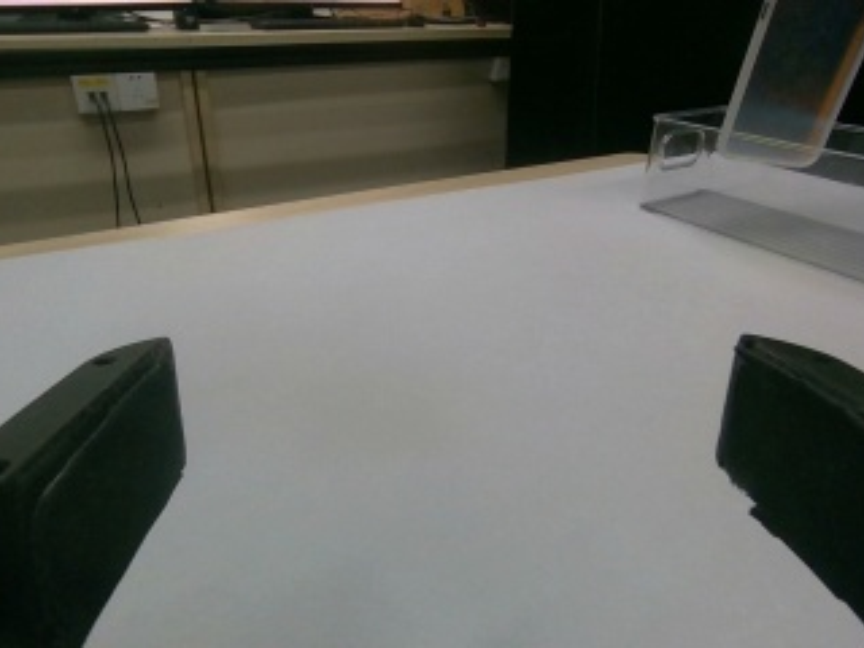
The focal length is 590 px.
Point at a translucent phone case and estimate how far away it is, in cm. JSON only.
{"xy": [803, 68], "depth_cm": 39.6}
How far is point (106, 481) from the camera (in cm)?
7.4
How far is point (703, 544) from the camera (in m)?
0.191
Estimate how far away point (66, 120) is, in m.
1.258
